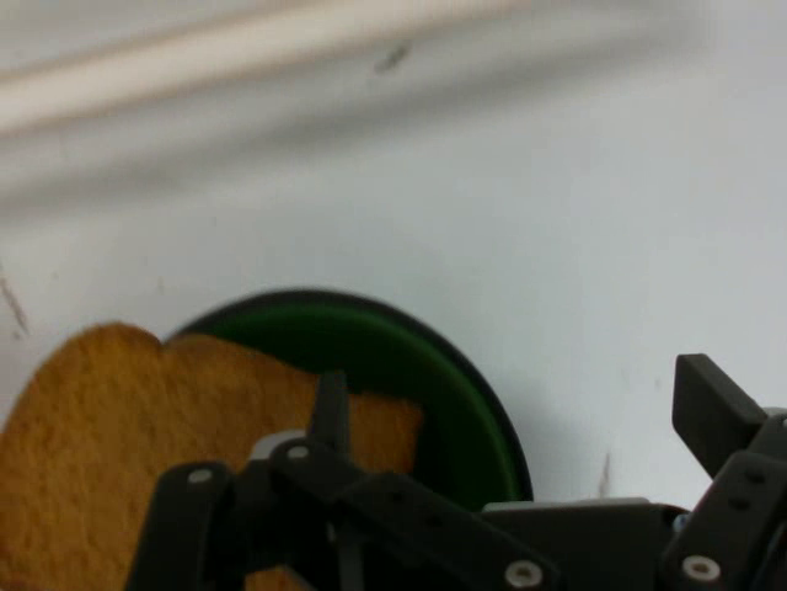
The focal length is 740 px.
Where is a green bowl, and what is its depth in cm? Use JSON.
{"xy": [418, 369], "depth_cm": 26.9}
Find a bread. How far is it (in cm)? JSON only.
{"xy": [100, 431], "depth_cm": 23.2}
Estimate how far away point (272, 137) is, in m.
0.314
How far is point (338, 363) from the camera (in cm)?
27.1
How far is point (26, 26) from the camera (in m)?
0.306
